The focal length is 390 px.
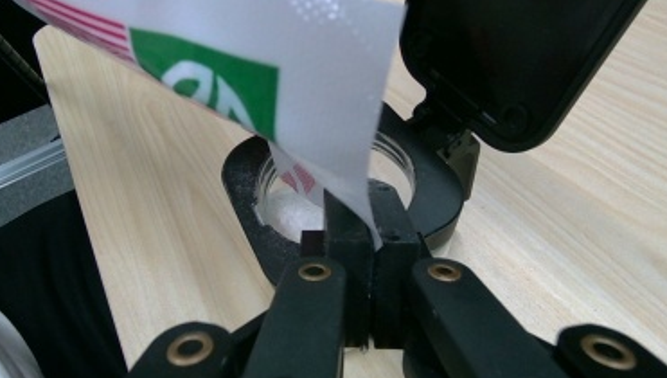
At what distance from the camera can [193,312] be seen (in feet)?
0.665

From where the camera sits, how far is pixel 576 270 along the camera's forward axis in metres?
0.196

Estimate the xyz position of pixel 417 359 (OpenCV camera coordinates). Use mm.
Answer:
(16, 33, 76)

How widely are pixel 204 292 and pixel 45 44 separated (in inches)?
13.37

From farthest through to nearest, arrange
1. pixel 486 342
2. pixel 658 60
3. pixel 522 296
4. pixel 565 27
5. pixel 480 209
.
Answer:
1. pixel 658 60
2. pixel 480 209
3. pixel 522 296
4. pixel 565 27
5. pixel 486 342

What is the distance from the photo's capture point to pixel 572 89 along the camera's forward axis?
104 mm

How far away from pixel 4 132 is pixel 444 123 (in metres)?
1.660

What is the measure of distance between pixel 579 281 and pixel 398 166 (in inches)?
4.57

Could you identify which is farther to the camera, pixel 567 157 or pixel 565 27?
pixel 567 157

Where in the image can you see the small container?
(295, 218)

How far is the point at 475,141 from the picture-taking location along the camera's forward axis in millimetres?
155

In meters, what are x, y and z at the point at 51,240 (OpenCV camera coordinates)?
(-0.250, 0.045, 0.337)

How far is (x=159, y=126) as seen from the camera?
0.289m

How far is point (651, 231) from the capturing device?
0.671ft

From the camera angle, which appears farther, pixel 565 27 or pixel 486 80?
pixel 486 80

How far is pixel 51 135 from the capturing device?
127.2cm

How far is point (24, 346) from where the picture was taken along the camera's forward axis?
0.917 feet

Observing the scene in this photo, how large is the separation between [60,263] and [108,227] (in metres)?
0.129
